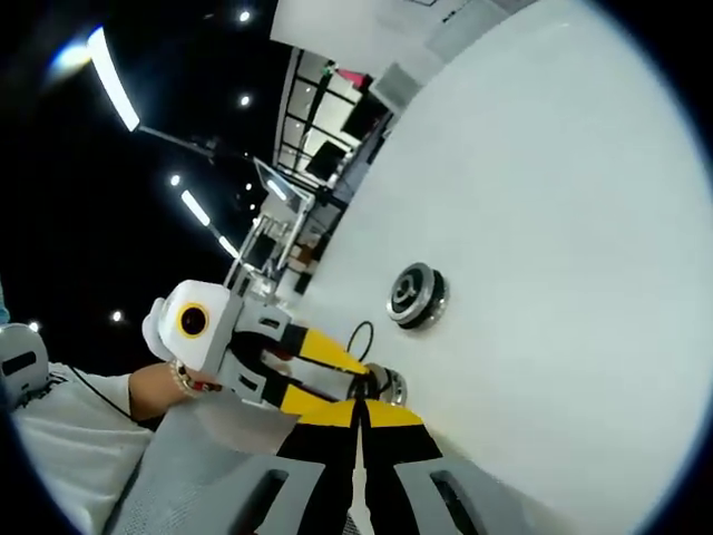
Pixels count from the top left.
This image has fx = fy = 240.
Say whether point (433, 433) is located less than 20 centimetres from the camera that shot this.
Yes.
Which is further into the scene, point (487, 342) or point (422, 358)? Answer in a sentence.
Point (422, 358) is deeper.
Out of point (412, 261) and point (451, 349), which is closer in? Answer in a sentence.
That would be point (451, 349).
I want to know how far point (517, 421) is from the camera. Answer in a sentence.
It's roughly 6.3 centimetres from the lens.
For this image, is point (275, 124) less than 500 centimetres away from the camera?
Yes.
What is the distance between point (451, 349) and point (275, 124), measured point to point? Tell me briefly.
Roughly 446.0 centimetres in a straight line.
